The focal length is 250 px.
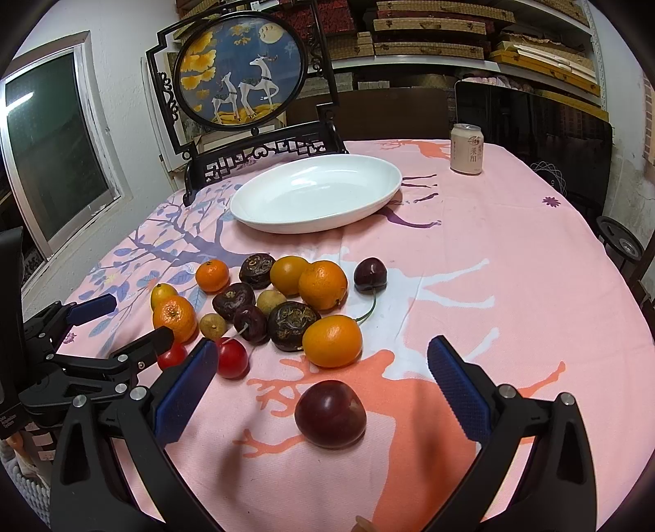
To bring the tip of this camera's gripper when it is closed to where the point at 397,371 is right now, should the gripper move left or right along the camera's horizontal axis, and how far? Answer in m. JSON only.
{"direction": "right", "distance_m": 0.050}

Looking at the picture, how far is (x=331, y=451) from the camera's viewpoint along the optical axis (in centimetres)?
12.3

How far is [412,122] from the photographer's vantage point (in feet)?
3.311

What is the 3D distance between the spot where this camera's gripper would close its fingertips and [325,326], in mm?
36

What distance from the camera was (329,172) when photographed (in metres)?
0.444

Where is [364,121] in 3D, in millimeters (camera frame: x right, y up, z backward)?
(201, 717, -1084)

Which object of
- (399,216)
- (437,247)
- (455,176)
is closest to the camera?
(437,247)

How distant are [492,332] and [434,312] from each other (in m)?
0.052

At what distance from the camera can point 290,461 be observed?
0.394ft

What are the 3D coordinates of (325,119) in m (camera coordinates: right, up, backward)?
(0.004, 0.345, -0.518)

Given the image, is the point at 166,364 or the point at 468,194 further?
the point at 468,194

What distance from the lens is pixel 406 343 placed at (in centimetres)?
17.6

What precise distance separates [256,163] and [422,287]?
0.514 metres

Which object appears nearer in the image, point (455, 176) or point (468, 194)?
point (468, 194)

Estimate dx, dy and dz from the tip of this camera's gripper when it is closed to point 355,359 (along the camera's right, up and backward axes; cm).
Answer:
(2.2, -3.0, -4.4)

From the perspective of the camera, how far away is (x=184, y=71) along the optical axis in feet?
1.224

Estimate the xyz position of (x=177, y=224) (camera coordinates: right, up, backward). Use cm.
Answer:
(-29.0, 8.5, -43.6)

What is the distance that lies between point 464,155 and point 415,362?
15.44 inches

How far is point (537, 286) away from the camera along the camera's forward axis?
7.02 inches

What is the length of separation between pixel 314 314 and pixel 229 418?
0.105 m

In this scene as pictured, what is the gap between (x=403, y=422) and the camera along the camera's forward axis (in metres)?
0.131

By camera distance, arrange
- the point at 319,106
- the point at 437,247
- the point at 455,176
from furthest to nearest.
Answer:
the point at 319,106 > the point at 455,176 > the point at 437,247

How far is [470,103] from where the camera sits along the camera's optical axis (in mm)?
792

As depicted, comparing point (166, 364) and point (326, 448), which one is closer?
point (326, 448)

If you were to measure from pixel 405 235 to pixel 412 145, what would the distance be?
413 mm

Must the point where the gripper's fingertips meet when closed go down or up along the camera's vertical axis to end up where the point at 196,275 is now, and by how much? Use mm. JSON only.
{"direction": "up", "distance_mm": 27}

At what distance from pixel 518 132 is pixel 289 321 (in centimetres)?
126.9
